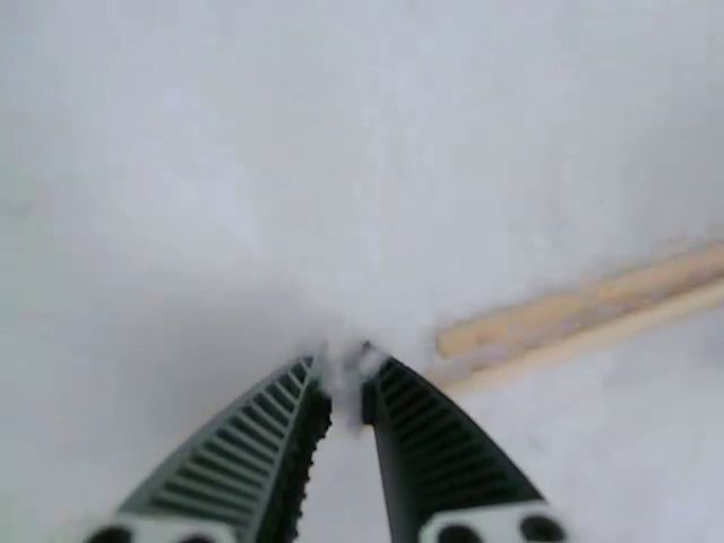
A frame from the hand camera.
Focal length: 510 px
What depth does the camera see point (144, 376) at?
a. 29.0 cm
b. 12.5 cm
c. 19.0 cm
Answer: b.
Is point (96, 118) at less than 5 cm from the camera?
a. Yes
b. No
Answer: b.
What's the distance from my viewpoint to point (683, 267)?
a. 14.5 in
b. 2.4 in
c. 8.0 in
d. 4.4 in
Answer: d.
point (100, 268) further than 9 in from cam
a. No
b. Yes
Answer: a.
